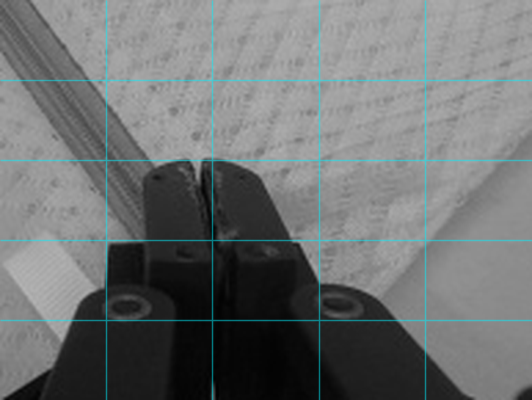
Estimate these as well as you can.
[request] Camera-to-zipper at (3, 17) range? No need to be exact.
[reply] 12 cm.
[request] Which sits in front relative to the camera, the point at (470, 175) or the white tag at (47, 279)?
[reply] The white tag at (47, 279).
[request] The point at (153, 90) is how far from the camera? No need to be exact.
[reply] 11 cm.
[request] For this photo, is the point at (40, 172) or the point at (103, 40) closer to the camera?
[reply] The point at (40, 172).
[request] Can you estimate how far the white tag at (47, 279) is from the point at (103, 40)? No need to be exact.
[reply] 6 cm.
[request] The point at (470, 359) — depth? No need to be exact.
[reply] 11 cm.
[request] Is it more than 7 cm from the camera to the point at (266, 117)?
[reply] Yes.
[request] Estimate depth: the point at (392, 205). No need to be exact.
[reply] 11 cm.
